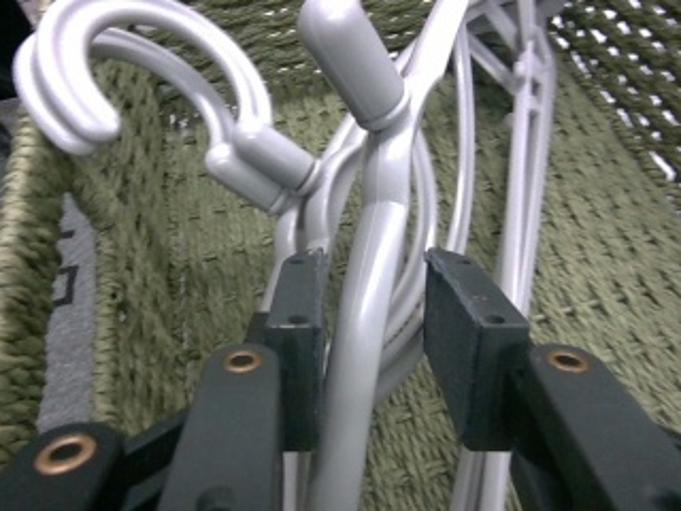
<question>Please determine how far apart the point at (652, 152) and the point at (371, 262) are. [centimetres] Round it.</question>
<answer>~22 cm</answer>
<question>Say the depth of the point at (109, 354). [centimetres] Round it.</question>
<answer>~13 cm</answer>
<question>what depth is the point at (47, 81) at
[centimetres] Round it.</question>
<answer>~11 cm</answer>
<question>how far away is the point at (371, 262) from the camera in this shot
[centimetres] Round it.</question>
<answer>~9 cm</answer>
